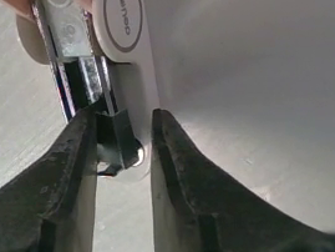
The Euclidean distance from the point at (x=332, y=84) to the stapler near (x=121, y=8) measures 6 cm.
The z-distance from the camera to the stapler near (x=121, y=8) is 14 cm.
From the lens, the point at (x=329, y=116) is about 14 cm away.
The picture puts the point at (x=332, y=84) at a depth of 14 cm.
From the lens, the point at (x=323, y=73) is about 14 cm away.
